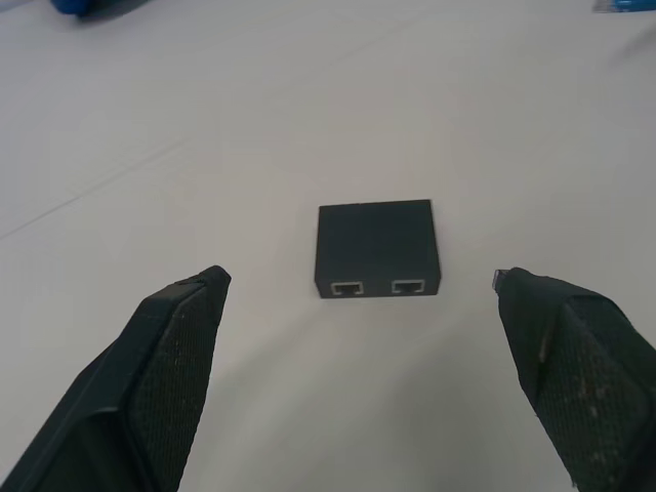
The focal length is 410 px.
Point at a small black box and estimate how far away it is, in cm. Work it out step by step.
Location: (379, 249)
Opposite edges: (316, 252), (436, 247)
Apparent span = √((436 − 316)² + (252 − 247)²) = 120 px
True span ≈ 5.2 cm
Distance = focal length × true span ÷ apparent span = 410 × 5.2 ÷ 120 = 17.8 cm
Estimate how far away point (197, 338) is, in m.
0.080
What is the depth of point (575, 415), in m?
0.068
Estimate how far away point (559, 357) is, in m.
0.073
